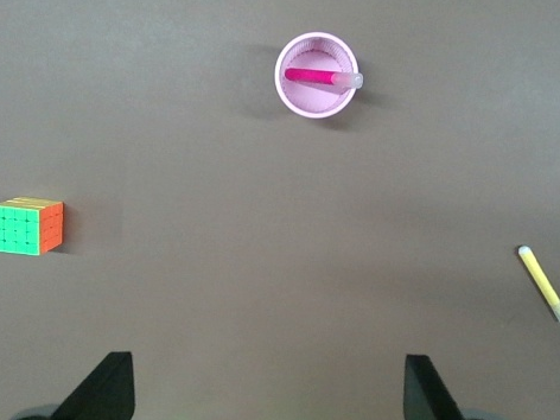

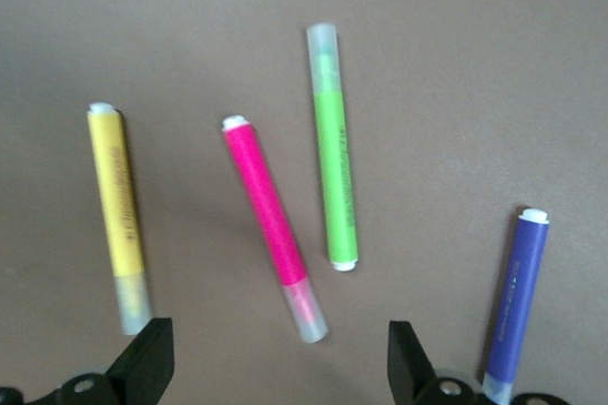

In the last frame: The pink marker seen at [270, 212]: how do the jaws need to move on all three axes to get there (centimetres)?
1.1 cm left, 4.3 cm up, 7.3 cm forward
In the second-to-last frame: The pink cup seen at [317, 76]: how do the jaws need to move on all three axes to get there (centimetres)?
3.0 cm right, 18.1 cm up, 37.5 cm forward
